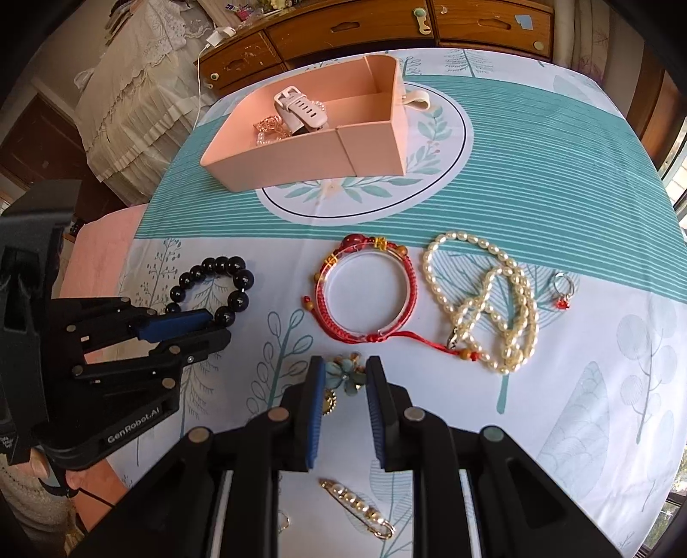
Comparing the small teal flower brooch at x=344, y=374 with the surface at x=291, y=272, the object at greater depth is the surface at x=291, y=272.
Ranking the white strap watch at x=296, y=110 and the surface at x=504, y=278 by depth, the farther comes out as the white strap watch at x=296, y=110.
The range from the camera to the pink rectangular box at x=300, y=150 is 16.3 cm.
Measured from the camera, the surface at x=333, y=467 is 12.7 cm away.
